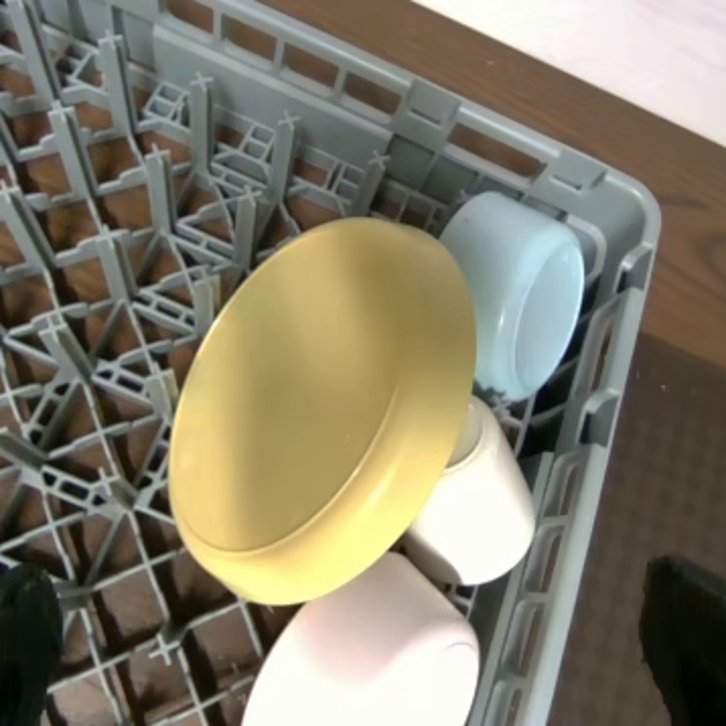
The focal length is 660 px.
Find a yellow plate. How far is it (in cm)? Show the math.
Pixel: (323, 408)
Edges: (231, 588), (411, 229)
Apparent size = √((411 − 231)² + (588 − 229)²) = 402 px
True size ≈ 16.6 cm
Depth = focal length × true size / apparent size = 660 × 16.6 / 402 = 27.3 cm
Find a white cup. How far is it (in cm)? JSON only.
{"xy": [467, 540], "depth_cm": 31.6}
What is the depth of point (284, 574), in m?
0.247
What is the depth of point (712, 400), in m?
0.461
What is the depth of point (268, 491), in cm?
26.5
